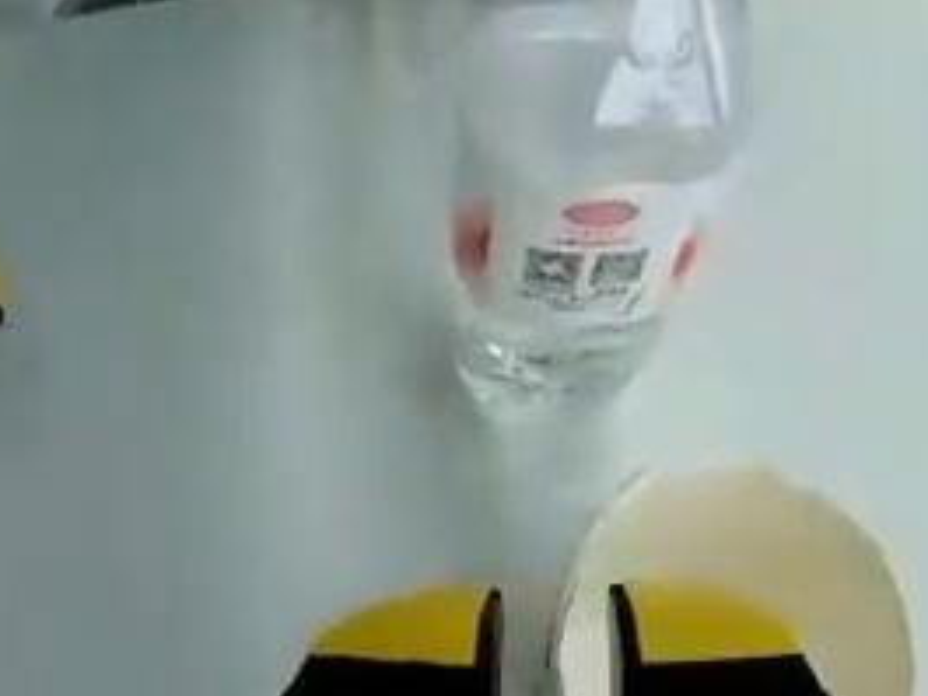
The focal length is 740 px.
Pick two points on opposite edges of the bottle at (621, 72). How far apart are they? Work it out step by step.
True span ~ 5.0 cm
Opposite edges: (462, 58), (745, 83)
Span in pixels = sqrt((745 - 462)**2 + (83 - 58)**2) = 284 px
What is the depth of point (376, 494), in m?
0.195
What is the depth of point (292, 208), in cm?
25.3
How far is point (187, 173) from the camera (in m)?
0.257
